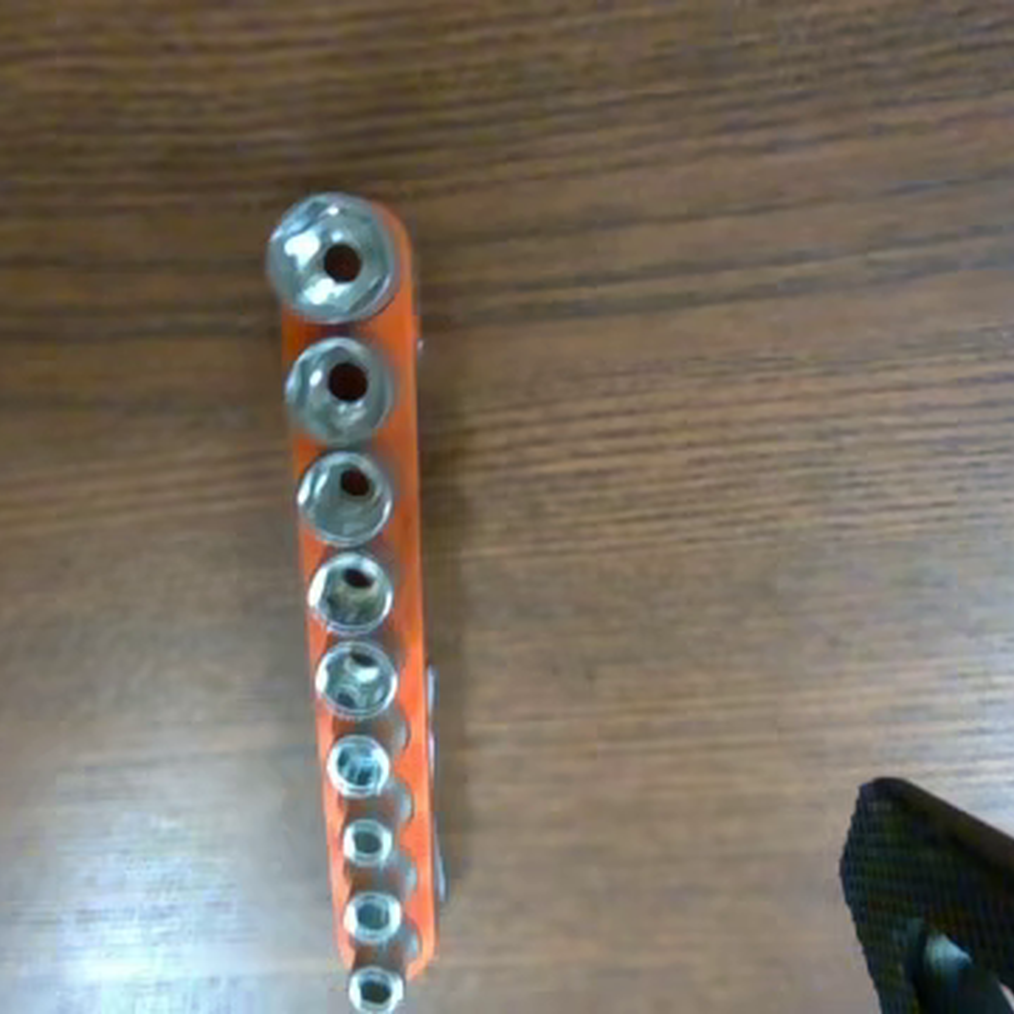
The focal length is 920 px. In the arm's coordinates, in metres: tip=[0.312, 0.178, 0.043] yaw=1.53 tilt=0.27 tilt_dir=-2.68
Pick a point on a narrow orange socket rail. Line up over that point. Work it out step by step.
Narrow orange socket rail: pixel (339, 249)
Spot straight below the gripper: (454, 651)
Offset right in the image ≈ -0.014 m
Offset up in the image ≈ 0.060 m
Image right, in the arm's axes = (cos(yaw), sin(yaw)) = (cos(1.53), sin(1.53)) = (0.041, 0.999)
Image up, in the arm's axes = (-sin(yaw), cos(yaw)) = (-0.999, 0.041)
Move = offset right · image right + offset up · image up = -0.014 · (0.041, 0.999) + 0.060 · (-0.999, 0.041) = (-0.061, -0.012) m
New position = tip + move = (0.312, 0.178) + (-0.061, -0.012) = (0.251, 0.166) m
Length of the move = √((-0.061)² + (-0.012)²) = 0.062 m
Lined up before moving (within 0.02 m)? 0.062 ≥ 0.02, so no
